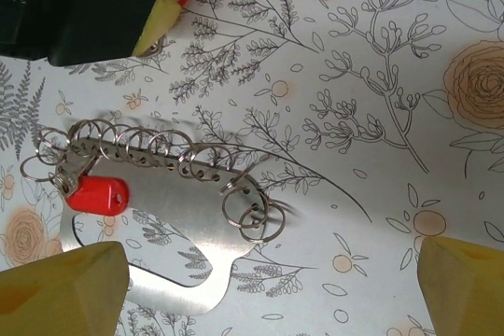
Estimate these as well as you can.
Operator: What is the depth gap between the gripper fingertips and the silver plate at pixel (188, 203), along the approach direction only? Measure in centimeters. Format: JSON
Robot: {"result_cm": 9.1}
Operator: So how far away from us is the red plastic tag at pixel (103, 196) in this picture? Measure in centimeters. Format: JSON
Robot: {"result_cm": 21.6}
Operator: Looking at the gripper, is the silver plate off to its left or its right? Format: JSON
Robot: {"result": "left"}
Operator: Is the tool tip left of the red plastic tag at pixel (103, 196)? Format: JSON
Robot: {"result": false}
